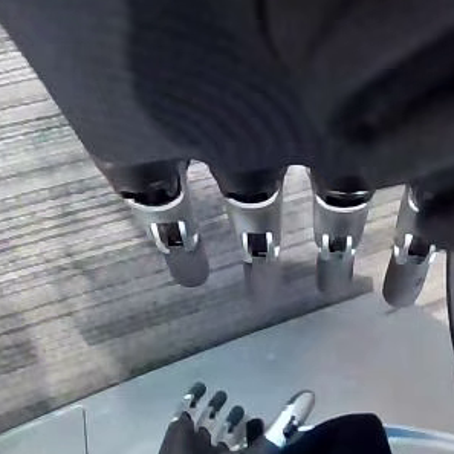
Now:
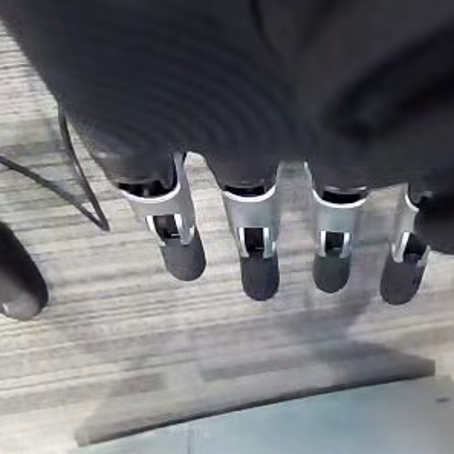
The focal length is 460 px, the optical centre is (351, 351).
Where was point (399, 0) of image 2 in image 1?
on the gripper
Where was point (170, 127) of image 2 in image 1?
on the gripper
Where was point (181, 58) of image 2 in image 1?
on the gripper
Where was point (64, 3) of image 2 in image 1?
on the gripper
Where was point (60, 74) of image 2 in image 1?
on the gripper
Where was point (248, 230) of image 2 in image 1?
on the gripper
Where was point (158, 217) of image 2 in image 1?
on the gripper
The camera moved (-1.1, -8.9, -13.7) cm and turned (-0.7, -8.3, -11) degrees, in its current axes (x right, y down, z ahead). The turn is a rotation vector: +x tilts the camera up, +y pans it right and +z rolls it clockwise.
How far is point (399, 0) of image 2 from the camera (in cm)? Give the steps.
Same point in image 1: it moves with the camera, so can't triangulate
Depth by eye ≈ 5.4 cm
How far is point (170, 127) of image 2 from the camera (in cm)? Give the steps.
Same point in image 1: it moves with the camera, so can't triangulate
Depth by eye ≈ 8.1 cm
